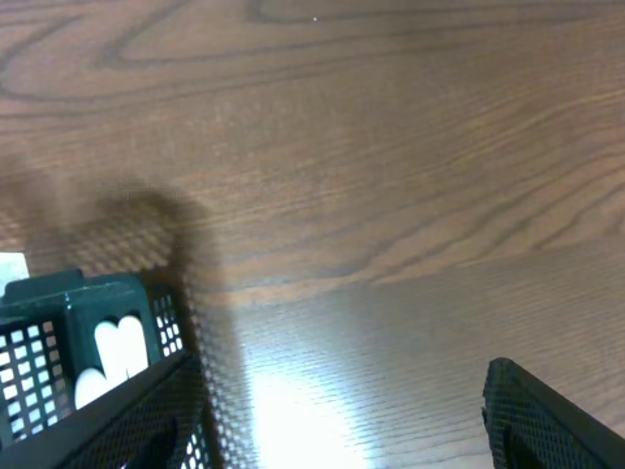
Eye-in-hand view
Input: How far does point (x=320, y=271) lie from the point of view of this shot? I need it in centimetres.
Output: I'd say 37.3 centimeters.
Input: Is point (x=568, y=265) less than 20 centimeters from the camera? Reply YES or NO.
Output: NO
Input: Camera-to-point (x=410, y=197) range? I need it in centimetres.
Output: It's 36.7 centimeters away.
